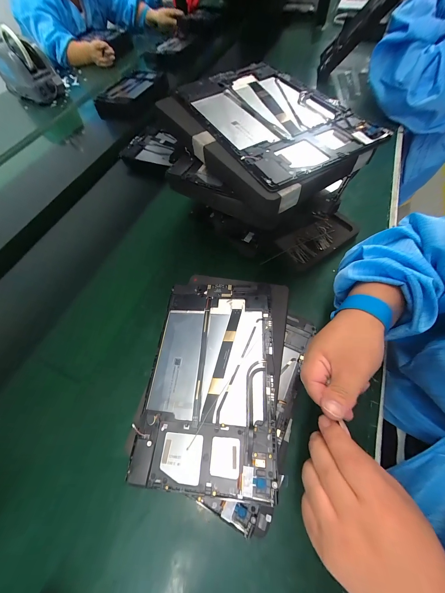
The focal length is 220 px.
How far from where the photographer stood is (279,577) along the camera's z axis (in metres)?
0.217

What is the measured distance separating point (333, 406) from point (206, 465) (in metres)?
0.138

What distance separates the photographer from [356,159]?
0.222 metres

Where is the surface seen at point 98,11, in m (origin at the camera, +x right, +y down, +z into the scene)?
(-0.571, -1.316, 1.006)

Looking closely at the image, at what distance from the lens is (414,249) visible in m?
0.233

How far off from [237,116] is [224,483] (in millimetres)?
416

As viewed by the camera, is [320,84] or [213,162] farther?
[320,84]

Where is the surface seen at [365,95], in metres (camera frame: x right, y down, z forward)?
(0.434, -0.609, 0.659)

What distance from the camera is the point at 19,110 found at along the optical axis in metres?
0.879

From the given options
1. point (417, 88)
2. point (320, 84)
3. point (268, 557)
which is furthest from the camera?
point (320, 84)

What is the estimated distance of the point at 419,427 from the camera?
0.751 feet

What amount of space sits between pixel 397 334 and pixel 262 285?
0.551ft

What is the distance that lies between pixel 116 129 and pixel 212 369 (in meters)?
0.945

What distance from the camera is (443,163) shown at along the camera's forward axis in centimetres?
68.0

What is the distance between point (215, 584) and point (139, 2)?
6.103 ft

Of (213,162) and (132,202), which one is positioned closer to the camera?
(213,162)

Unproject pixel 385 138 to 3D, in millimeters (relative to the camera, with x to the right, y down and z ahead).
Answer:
(166, -161, 221)

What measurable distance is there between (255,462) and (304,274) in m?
0.281

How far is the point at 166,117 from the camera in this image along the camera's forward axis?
283 millimetres

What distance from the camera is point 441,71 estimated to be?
490 millimetres

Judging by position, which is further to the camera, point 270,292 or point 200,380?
point 270,292

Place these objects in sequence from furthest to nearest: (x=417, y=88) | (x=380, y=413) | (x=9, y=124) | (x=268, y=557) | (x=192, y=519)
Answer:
(x=9, y=124)
(x=417, y=88)
(x=380, y=413)
(x=192, y=519)
(x=268, y=557)

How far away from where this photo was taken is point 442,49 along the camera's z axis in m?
0.485
